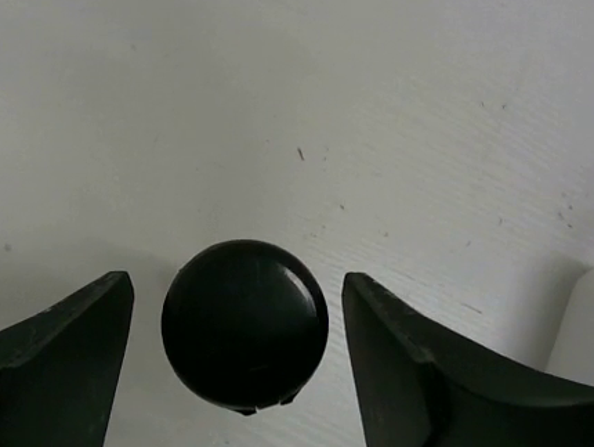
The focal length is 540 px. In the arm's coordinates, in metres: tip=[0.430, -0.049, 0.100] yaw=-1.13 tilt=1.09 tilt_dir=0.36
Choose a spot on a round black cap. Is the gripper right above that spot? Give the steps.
Round black cap: at (245, 325)
Where the gripper would land: (235, 285)
Offset right in the picture ≈ -0.001 m
Offset up in the picture ≈ -0.012 m
Picture right, in the arm's axes = (cos(yaw), sin(yaw)) = (cos(-1.13), sin(-1.13)) = (0.427, -0.904)
Picture up, in the arm's axes = (-sin(yaw), cos(yaw)) = (0.904, 0.427)
Move = offset right × picture right + offset up × picture up = -0.001 × (0.427, -0.904) + (-0.012) × (0.904, 0.427) = (-0.011, -0.004) m
New position = tip + move = (0.430, -0.049) + (-0.011, -0.004) = (0.419, -0.053) m
Distance to move = √((-0.011)² + (-0.004)²) = 0.012 m
Lined up (within 0.02 m)? 0.012 < 0.02, so yes
